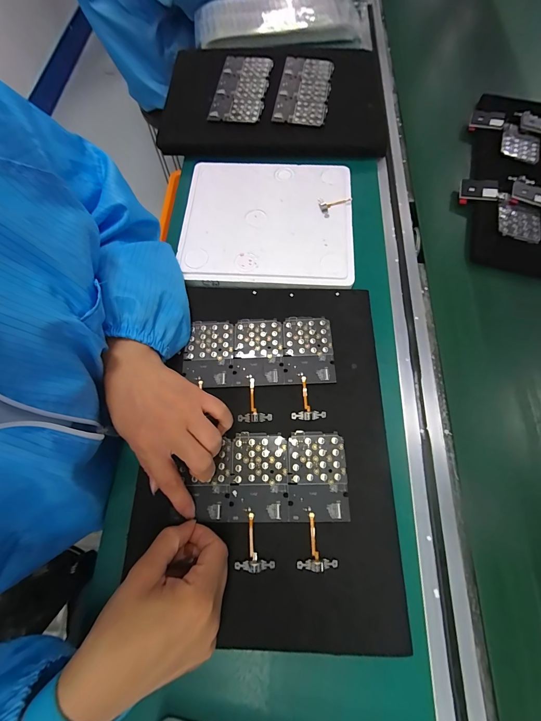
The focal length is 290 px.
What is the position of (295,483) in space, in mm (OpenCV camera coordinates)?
(24, 117, 279)

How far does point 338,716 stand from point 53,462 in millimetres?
302

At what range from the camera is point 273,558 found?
26.2cm

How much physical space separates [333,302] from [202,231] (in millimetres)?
195

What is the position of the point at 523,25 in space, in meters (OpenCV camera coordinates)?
(0.540, -0.715, 0.622)

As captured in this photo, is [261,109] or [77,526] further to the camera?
[261,109]

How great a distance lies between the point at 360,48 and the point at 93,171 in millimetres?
565

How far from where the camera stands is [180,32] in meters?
0.747

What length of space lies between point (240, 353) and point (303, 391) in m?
0.082

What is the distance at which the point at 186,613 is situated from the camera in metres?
0.194

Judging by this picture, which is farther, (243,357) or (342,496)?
(243,357)

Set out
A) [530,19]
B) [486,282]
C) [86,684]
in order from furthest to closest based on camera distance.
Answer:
[530,19] → [486,282] → [86,684]

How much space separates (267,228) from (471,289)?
0.894 feet

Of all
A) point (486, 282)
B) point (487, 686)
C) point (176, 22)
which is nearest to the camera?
point (487, 686)

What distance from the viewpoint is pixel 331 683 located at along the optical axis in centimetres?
23.8

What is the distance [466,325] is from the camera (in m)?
0.355

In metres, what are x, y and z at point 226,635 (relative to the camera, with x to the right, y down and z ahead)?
(-0.036, 0.228, 0.242)

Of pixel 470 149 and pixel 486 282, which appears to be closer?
pixel 486 282

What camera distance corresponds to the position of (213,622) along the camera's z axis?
0.204 metres

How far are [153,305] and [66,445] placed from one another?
145 mm

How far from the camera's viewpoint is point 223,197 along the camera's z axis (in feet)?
1.334

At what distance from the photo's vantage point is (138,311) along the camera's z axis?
280 mm

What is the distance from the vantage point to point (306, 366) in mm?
320
